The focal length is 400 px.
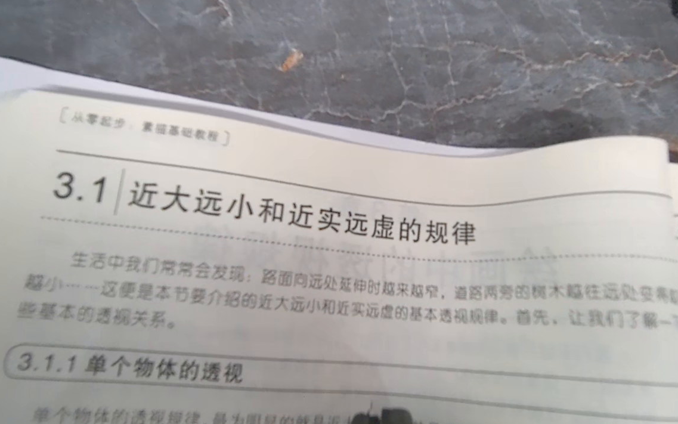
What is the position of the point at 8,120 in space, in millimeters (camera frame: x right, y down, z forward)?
(-84, -22, 111)

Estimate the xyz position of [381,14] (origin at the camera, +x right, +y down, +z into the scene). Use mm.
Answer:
(15, -60, 130)

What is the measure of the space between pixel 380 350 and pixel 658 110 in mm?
124

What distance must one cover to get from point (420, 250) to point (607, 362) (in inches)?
1.95

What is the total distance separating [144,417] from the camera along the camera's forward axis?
3.64 inches

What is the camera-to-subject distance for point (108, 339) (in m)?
0.097

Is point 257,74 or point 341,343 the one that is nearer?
point 341,343

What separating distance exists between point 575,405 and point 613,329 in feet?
0.061

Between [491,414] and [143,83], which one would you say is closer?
[491,414]

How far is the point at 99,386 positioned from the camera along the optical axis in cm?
9.4

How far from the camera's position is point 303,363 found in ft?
0.321

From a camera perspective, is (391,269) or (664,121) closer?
(391,269)

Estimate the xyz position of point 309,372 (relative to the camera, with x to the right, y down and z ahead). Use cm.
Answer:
(-0.6, 3.6, 9.7)

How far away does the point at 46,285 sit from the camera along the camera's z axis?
10.0 cm

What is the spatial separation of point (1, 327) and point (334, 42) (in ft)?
0.356

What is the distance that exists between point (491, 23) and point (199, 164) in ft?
0.340

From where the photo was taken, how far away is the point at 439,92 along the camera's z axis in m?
0.125

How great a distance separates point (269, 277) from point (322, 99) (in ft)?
0.171

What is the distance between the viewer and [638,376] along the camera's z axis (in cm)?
8.5

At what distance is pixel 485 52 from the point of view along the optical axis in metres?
0.130

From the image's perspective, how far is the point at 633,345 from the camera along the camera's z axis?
0.086 meters
